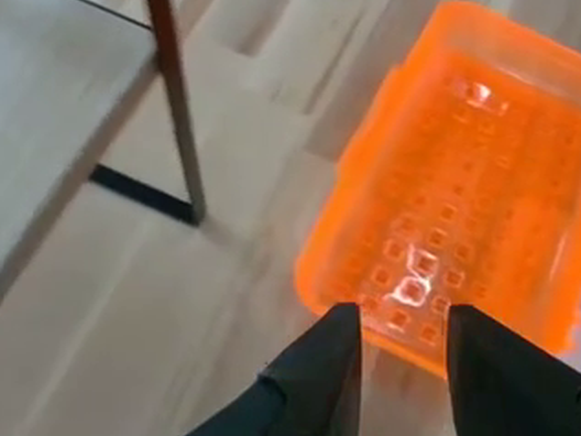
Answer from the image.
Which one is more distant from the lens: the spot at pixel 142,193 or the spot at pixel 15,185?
The spot at pixel 142,193
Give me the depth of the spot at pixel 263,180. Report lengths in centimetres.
34.1 cm
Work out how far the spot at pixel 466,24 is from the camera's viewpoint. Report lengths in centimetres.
36.4 cm
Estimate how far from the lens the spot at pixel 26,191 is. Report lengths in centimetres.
17.0 cm
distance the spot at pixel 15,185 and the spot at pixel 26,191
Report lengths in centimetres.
0.3 cm
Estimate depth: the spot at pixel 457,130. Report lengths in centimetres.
35.7 cm
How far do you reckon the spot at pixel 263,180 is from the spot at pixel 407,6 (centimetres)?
16.5 cm
